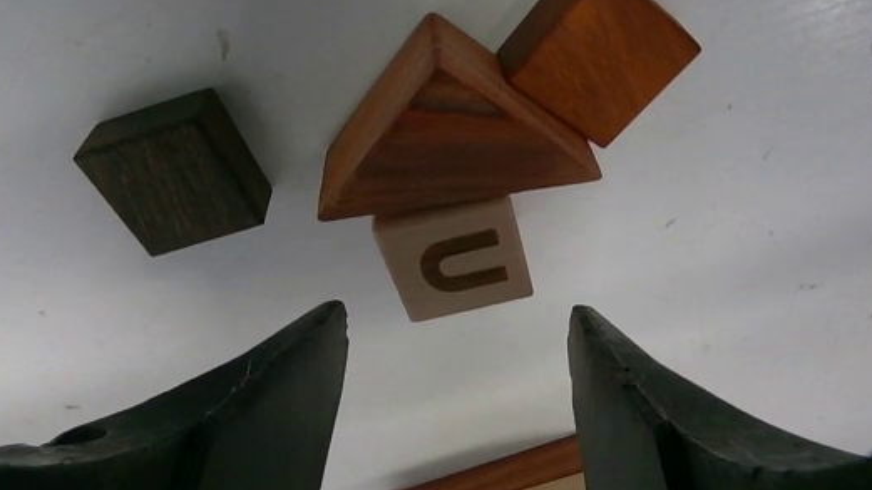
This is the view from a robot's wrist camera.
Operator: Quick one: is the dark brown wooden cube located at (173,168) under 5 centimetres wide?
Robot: Yes.
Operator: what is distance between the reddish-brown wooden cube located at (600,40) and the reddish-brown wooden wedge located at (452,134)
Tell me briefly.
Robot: 3.6 centimetres or so.
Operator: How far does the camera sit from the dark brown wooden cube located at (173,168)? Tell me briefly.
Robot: Around 14.0 centimetres.
